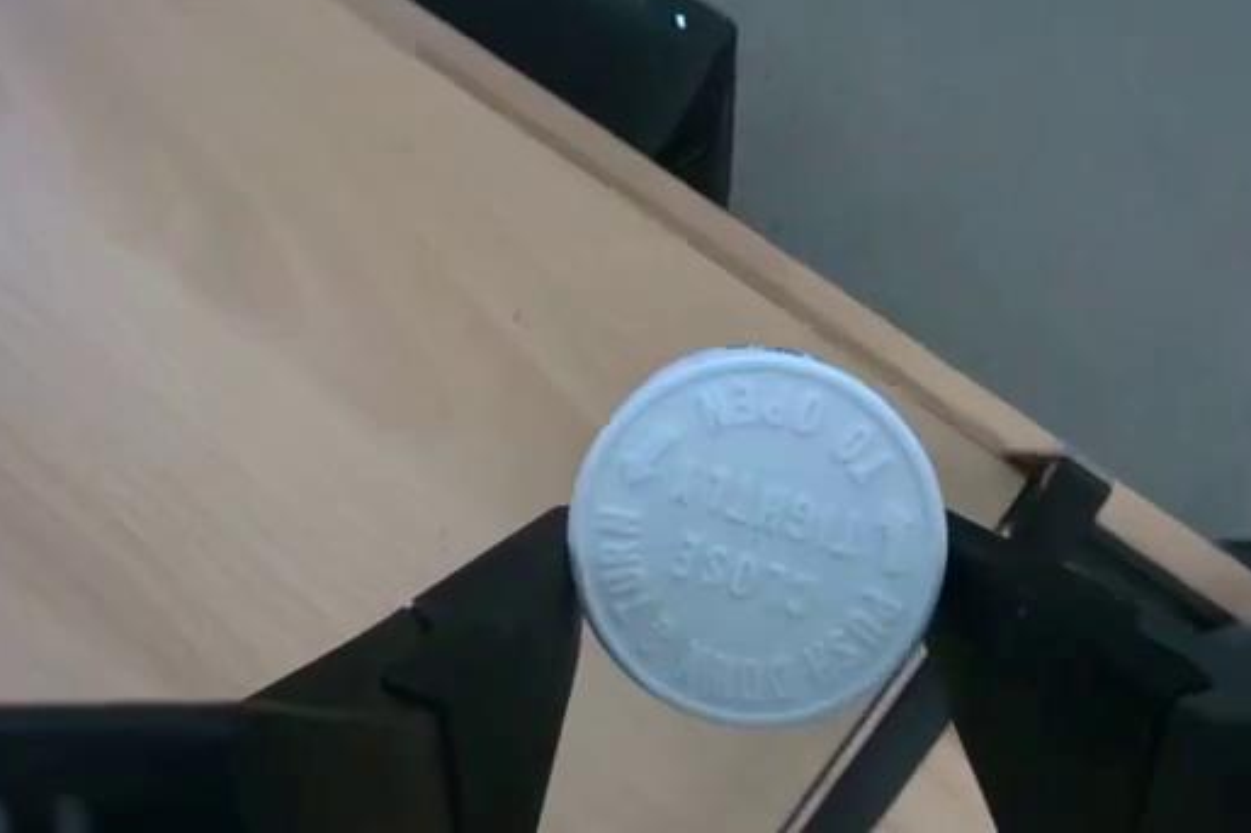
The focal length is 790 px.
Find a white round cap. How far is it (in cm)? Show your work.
Location: (761, 518)
Endpoints: (588, 453), (925, 622)
Size in the image = √((925 - 588)² + (622 - 453)²) = 377 px
Real size ≈ 4.2 cm
Distance = focal length · real size / size in the image = 790 · 4.2 / 377 = 8.8 cm
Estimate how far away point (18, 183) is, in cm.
20.4
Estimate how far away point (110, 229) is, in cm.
20.2
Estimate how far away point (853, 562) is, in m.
0.09
